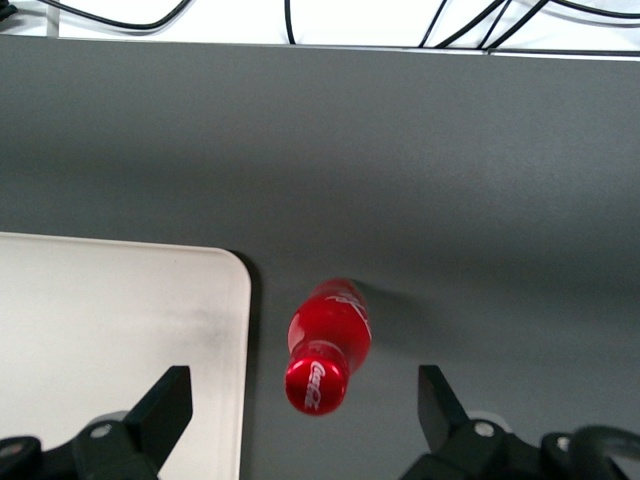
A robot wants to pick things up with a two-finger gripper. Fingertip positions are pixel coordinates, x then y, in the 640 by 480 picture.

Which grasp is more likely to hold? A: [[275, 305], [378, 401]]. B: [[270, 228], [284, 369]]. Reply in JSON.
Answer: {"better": "A", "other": "finger_hits_object"}

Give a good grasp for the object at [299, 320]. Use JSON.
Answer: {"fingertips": [[274, 339], [372, 359]]}

